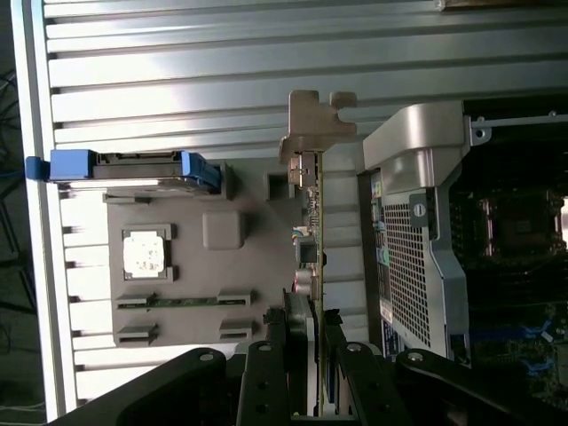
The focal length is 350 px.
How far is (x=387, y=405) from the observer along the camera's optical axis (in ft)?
0.244

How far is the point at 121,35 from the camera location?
40.1 cm

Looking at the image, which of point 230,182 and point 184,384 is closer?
point 184,384

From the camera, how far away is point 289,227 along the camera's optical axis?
39.8cm

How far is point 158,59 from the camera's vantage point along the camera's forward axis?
40.0cm

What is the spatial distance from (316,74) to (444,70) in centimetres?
14.9

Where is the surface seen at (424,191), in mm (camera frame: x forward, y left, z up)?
(251, -102, 19)

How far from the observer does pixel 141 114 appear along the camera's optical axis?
40.1 centimetres

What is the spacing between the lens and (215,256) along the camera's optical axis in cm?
39.6

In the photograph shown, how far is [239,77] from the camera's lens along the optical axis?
0.400 metres

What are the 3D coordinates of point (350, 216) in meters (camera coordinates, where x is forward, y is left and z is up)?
(0.401, -0.077, 0.001)

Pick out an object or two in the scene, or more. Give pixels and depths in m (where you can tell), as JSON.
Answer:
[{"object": "silver bracket", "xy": [311, 114]}, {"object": "hard drive", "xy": [133, 169], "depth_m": 0.245}, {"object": "gpu", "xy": [312, 221]}, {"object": "computer case", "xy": [417, 160], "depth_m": 0.245}, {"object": "gray holder", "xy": [240, 275], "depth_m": 0.397}, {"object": "CPU", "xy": [146, 251], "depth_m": 0.377}]

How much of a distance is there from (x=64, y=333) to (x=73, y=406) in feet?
0.284

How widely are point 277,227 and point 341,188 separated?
3.38 inches

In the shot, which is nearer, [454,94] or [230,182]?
[230,182]

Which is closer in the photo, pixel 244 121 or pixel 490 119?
pixel 490 119

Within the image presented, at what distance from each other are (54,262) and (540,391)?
0.573m

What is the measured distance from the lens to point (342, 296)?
402mm
